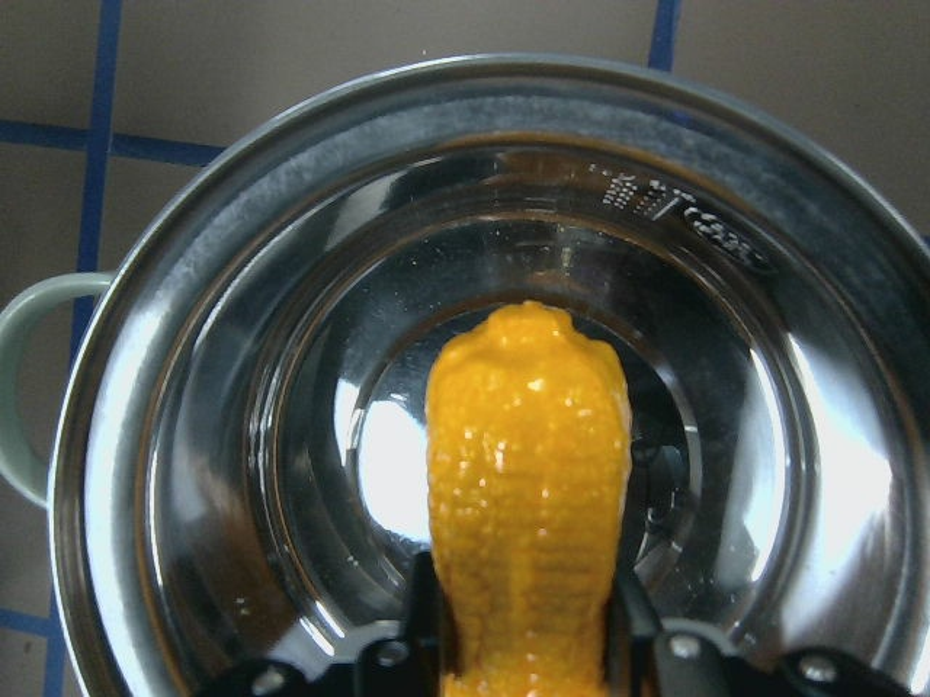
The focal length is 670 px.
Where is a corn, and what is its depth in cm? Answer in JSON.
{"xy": [528, 410], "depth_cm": 13.1}
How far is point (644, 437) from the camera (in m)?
0.254
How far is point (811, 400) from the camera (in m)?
0.202
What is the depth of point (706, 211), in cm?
17.9
